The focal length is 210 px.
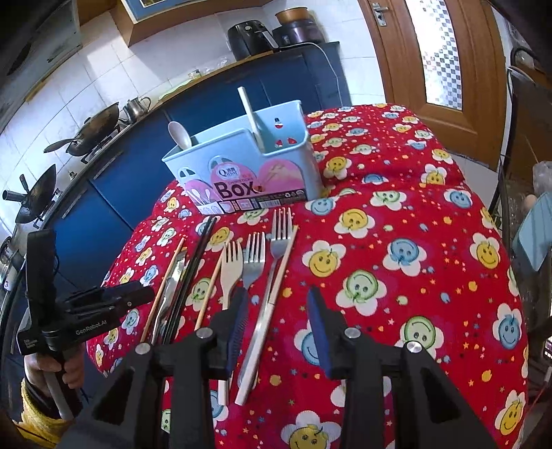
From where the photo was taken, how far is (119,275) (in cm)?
30.2

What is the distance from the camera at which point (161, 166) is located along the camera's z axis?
698mm

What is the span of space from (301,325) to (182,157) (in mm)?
231

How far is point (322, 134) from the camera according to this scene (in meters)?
0.347

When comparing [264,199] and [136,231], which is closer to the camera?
[264,199]

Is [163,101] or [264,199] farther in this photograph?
[163,101]

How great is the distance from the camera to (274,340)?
154 mm

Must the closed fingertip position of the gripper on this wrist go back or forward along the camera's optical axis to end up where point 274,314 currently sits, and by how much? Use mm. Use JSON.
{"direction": "forward", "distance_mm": 39}

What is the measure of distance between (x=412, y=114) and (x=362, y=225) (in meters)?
0.340

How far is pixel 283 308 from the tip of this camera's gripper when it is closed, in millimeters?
45

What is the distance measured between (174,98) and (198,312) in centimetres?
79.4

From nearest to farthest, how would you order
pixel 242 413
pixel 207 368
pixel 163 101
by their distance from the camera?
pixel 207 368, pixel 242 413, pixel 163 101

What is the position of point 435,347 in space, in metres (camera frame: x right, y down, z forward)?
(0.109, 0.074, 0.101)

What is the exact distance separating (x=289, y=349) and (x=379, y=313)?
0.236ft

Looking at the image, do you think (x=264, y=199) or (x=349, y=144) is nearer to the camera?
(x=264, y=199)

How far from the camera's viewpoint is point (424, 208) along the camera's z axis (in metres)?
0.176

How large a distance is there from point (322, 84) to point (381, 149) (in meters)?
1.163

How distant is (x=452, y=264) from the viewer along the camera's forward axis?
13.1cm

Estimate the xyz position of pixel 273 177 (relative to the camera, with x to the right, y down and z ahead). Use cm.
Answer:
(-0.3, -7.1, 23.2)

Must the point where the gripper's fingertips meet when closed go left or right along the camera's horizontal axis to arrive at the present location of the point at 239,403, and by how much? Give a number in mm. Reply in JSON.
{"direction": "left", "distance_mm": 28}

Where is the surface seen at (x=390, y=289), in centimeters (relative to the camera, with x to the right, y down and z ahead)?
(8.8, 3.8, 14.3)

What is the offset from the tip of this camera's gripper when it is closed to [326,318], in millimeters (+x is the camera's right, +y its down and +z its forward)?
(22, -1, -39)

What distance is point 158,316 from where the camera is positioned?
208mm

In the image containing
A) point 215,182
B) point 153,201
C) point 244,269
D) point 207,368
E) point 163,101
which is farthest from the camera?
point 153,201

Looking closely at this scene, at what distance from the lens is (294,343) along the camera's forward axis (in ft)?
0.478

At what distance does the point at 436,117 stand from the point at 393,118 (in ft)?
3.737

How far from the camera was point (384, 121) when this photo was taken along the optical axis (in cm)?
32.0
